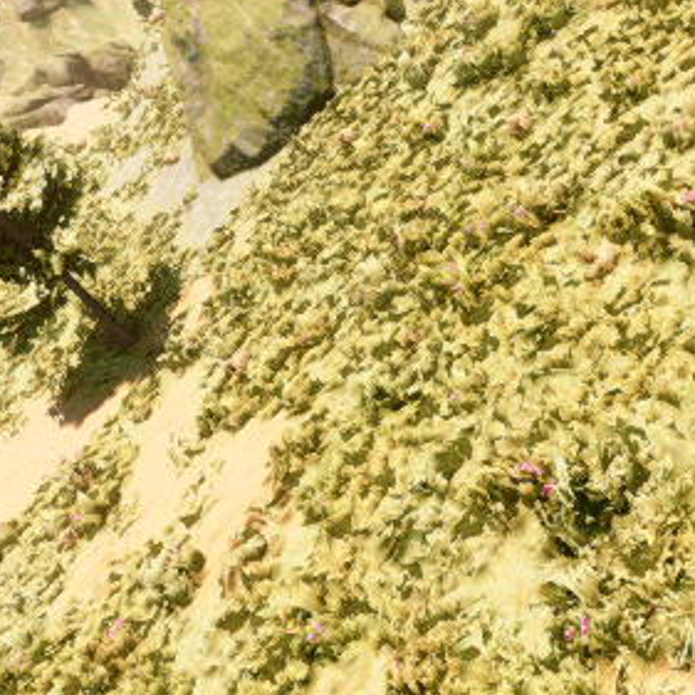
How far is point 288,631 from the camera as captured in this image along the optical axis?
6.54m

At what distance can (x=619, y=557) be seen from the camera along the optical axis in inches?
179

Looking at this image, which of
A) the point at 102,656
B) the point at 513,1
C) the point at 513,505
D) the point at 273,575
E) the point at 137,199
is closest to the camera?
the point at 513,505

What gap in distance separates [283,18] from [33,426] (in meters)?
9.04

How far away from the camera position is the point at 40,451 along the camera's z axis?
50.1 feet

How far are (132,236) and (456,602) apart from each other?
50.3 feet

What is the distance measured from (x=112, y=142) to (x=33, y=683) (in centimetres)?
1710

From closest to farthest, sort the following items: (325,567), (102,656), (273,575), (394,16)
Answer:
(325,567) < (273,575) < (102,656) < (394,16)

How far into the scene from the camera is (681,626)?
4052 millimetres

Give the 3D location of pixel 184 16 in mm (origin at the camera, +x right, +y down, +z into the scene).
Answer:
(-3151, -6714, 16143)

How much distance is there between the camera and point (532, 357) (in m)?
6.43

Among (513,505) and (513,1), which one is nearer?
(513,505)

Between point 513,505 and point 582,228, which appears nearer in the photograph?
point 513,505

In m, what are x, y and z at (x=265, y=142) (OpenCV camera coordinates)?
(-1.45, -3.99, 15.35)

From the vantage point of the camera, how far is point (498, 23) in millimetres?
11253

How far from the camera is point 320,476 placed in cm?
776

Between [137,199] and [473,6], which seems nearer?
[473,6]

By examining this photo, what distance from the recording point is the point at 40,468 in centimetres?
1460

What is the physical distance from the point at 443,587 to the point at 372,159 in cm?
787

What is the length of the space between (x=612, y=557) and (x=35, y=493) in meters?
11.1

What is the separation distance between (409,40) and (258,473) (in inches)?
314

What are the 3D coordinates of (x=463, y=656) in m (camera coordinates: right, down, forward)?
(0.77, 1.92, 5.10)

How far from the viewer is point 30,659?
379 inches
